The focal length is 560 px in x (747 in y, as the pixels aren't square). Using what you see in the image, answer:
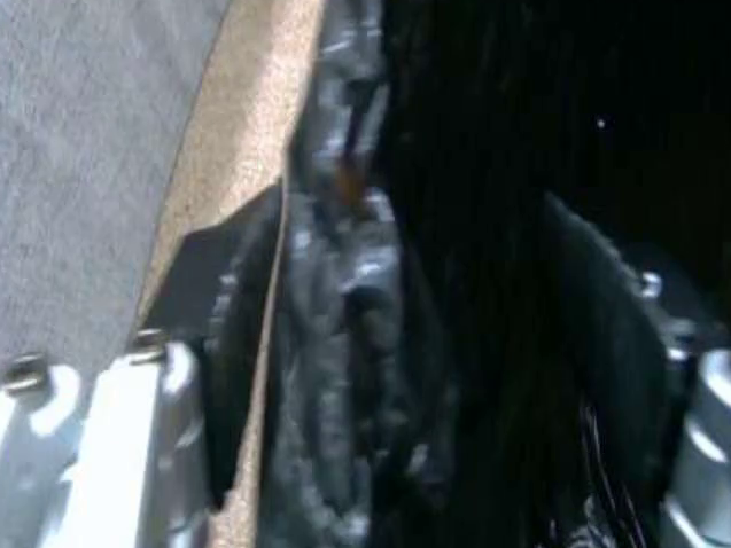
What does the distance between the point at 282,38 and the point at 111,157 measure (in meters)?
0.17

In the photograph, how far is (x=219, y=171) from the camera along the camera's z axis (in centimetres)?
43.9

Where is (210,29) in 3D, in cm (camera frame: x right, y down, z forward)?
(-13.0, -15.4, 45.8)

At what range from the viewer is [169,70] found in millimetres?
416

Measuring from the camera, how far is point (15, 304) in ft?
0.98

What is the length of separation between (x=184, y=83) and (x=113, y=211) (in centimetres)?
10.8

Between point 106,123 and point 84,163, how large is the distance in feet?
0.09

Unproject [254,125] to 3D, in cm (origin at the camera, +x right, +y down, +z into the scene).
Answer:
(-8.9, -9.0, 44.5)

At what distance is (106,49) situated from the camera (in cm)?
34.6

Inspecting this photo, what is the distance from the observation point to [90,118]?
0.34 metres

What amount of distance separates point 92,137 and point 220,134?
0.394 ft

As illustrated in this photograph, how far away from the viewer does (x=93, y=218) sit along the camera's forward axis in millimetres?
351

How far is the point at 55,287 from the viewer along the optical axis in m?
0.33

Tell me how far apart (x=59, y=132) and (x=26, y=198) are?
0.04m

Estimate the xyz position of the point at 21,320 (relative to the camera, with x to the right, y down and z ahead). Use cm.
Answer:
(-18.8, 1.9, 30.4)

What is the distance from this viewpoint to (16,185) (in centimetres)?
29.2

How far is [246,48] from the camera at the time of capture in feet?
1.55
